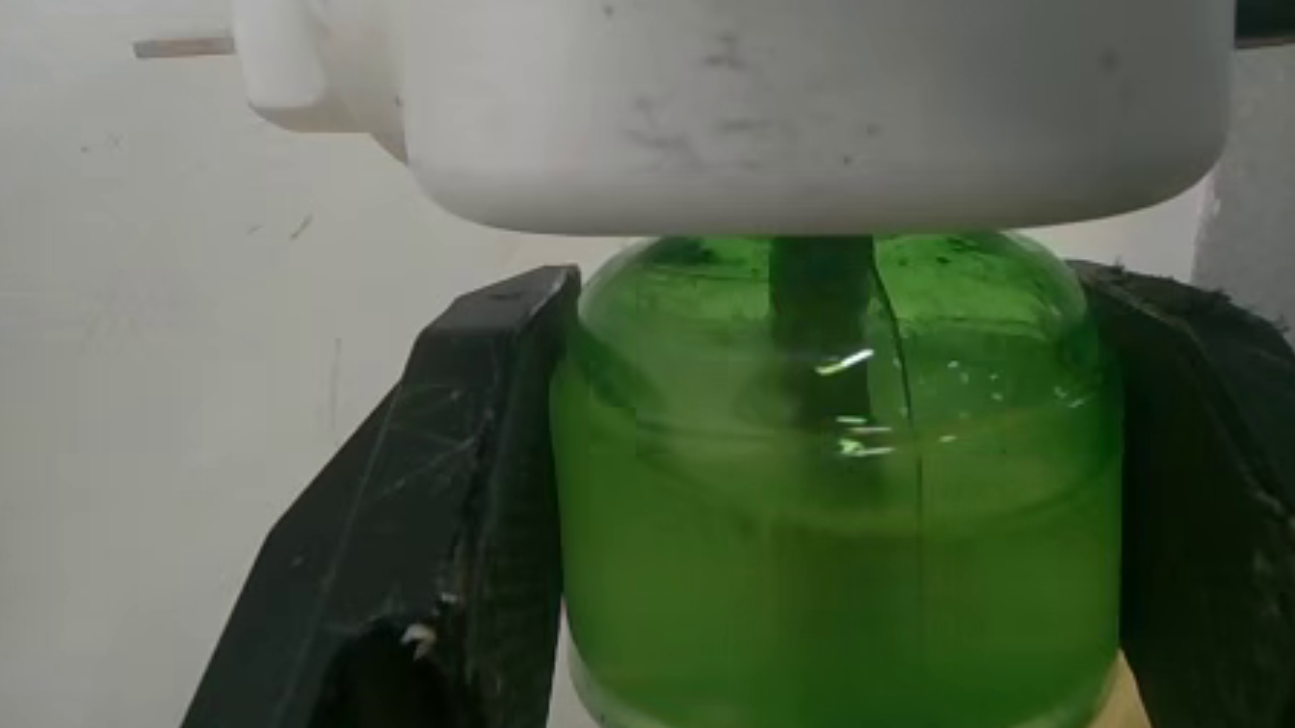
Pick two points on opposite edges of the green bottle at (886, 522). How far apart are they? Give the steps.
Actual size ≈ 3.7 cm
Endpoints: (563, 527), (1121, 520)
Size in pixels = √((1121 - 563)² + (527 - 520)²) = 558 px
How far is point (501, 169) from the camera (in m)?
0.063
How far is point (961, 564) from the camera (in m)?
0.069
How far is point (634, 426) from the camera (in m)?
0.072
